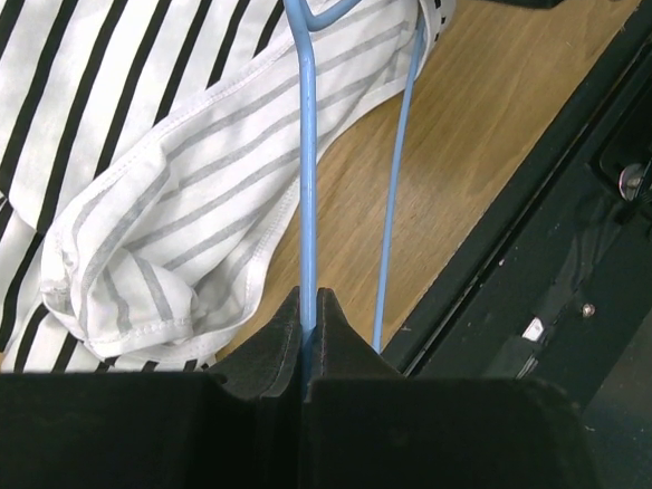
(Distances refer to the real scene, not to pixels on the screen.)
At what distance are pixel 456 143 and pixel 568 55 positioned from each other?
109mm

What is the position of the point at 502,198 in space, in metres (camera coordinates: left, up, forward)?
(-0.124, 0.032, 0.303)

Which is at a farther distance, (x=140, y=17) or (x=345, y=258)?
(x=345, y=258)

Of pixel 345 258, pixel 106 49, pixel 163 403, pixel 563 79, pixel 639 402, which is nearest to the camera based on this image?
pixel 163 403

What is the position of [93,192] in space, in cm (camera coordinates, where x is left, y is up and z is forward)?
(10.4, 2.3, 19.6)

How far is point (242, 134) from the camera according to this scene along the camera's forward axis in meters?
0.238

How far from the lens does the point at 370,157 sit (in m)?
0.280

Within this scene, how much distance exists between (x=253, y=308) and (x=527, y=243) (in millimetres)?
201

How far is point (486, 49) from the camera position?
292 millimetres

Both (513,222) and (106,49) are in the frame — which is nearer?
(106,49)

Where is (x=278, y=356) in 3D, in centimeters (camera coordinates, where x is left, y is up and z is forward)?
(0.9, -2.2, 8.7)

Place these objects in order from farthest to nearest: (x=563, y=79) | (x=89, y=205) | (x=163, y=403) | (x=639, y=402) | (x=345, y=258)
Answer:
(x=639, y=402) → (x=563, y=79) → (x=345, y=258) → (x=89, y=205) → (x=163, y=403)

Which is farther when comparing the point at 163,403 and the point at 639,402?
the point at 639,402

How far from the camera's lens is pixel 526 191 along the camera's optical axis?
1.013 ft

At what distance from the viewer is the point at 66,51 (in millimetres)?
205

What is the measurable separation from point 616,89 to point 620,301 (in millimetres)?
157

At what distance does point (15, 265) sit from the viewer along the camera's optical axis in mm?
210

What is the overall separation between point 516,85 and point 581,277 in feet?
0.477

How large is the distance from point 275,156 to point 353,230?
7.4 centimetres

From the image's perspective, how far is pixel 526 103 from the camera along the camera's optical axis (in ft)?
0.985

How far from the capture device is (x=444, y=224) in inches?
11.52

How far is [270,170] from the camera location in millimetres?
235

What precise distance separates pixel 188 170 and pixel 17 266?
93 mm
